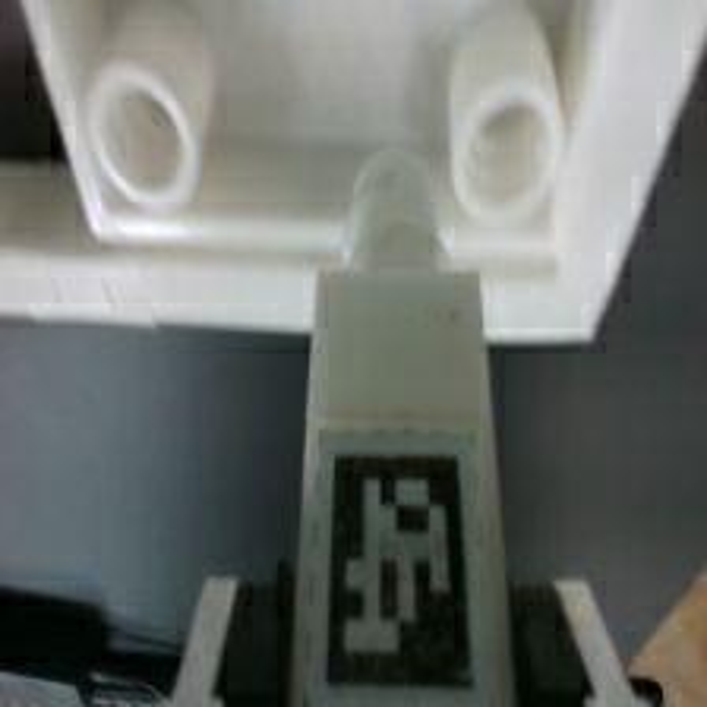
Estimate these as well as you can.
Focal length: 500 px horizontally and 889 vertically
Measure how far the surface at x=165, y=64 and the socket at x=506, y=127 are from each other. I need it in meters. 0.109
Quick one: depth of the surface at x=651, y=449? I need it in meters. 0.281
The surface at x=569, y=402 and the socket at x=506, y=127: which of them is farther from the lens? surface at x=569, y=402
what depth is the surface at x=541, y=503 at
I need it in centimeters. 31.3
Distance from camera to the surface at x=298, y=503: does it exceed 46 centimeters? nope
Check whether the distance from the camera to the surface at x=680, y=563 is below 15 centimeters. nope
